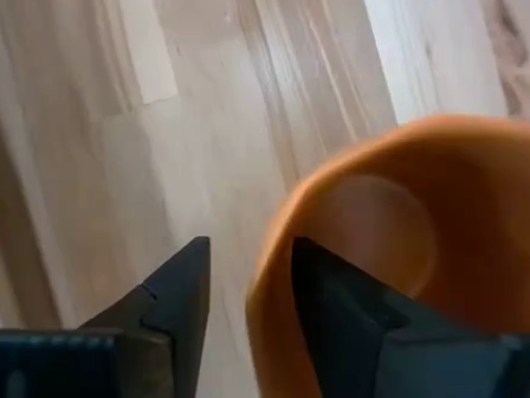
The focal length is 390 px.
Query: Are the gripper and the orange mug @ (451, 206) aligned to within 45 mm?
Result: no
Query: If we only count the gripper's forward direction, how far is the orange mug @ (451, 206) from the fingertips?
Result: about 0.035 m
